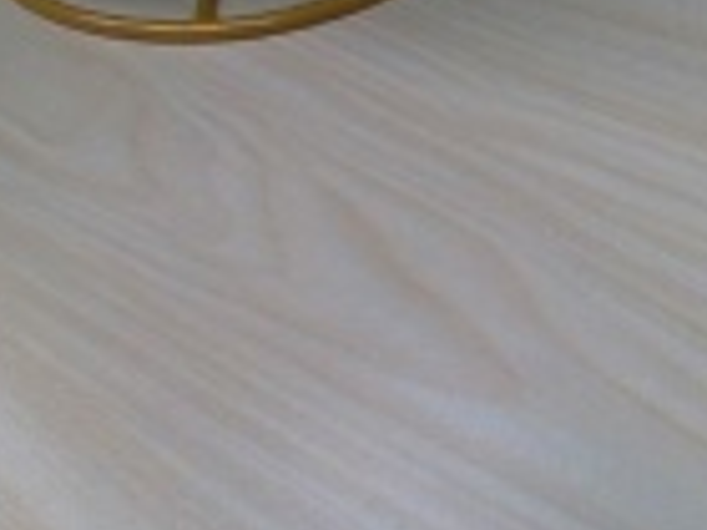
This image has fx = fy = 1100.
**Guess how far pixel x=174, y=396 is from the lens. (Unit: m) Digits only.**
0.210

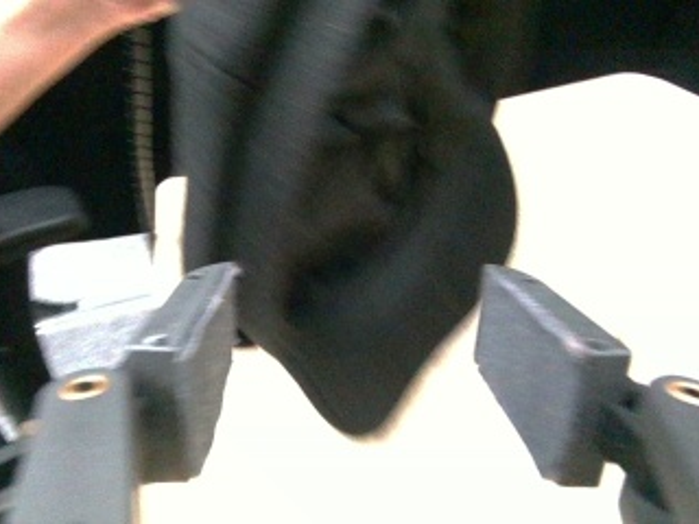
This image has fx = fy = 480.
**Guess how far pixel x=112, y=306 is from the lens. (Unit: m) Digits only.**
1.354

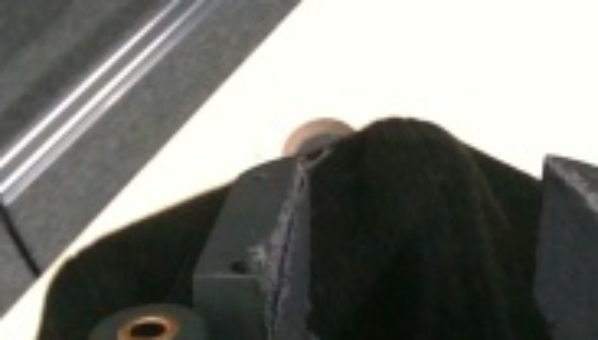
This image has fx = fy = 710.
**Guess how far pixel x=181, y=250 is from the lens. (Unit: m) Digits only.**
0.176

